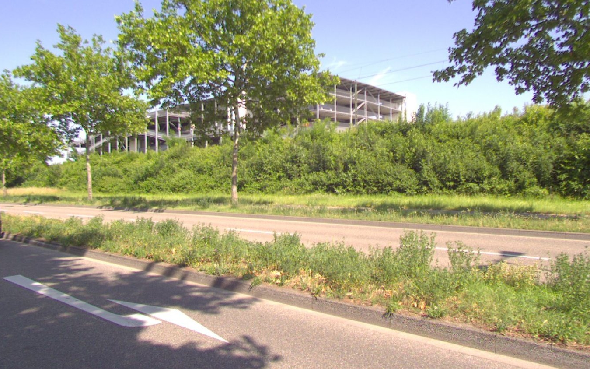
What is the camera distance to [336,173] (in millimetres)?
31646

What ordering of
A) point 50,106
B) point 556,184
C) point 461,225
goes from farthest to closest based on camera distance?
point 50,106 → point 556,184 → point 461,225

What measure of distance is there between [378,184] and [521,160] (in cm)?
830

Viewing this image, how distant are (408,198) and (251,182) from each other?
16.1 m

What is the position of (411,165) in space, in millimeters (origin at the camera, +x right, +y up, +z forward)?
(7410, 1182, 27694)

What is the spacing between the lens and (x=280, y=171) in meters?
35.4

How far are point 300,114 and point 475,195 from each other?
34.6ft

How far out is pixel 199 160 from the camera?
4896 centimetres

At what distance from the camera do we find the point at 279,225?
48.4ft

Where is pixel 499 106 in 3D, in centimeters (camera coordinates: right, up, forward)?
(1471, 546, 3125)

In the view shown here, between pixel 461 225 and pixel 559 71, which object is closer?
pixel 461 225

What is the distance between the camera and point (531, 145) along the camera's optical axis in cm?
2391

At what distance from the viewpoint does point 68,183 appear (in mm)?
66535

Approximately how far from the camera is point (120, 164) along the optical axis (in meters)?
64.7

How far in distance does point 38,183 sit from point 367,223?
7696 cm

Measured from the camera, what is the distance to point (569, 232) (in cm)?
1016

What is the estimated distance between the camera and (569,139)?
24267 mm

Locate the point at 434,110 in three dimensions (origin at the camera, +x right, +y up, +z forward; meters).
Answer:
(10.79, 5.55, 33.49)

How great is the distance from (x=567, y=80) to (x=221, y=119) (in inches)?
630

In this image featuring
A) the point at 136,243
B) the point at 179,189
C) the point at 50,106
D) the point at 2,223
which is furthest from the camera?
the point at 179,189

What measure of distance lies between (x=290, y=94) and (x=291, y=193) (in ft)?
46.0

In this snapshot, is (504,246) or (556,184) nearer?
(504,246)

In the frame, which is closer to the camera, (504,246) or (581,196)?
(504,246)
